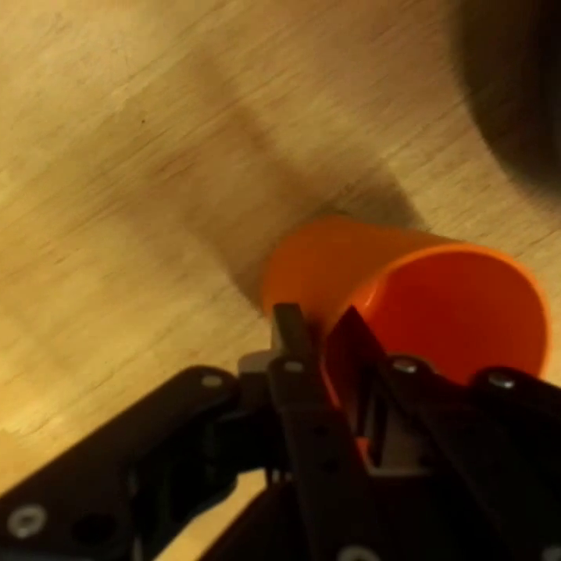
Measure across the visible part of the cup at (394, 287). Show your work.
Real size ≈ 10.3 cm
Endpoints: (276, 246), (550, 343)
Apparent size = √((550 - 276)² + (343 - 246)²) = 291 px
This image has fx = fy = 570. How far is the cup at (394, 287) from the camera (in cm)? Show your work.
Depth = focal length × real size / apparent size = 570 × 10.3 / 291 = 20.2 cm
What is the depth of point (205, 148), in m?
0.223
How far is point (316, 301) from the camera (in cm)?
17.2
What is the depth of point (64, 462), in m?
0.095
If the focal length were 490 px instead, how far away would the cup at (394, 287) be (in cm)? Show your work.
Depth = focal length × real size / apparent size = 490 × 10.3 / 291 = 17.3 cm
